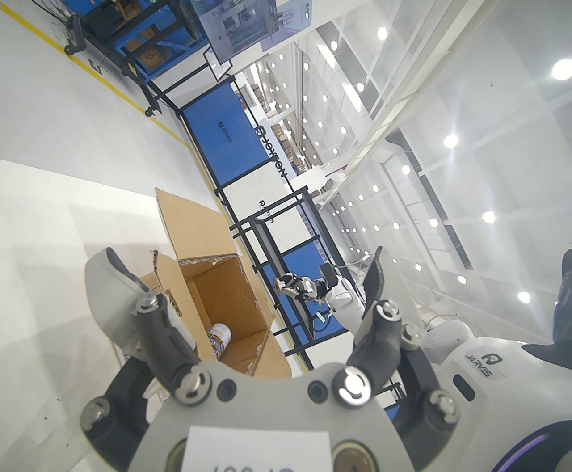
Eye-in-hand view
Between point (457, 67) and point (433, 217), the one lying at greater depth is point (433, 217).
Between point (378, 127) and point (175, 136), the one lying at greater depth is point (378, 127).
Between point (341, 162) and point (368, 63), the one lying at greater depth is point (341, 162).
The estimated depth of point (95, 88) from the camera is 1.69 meters.
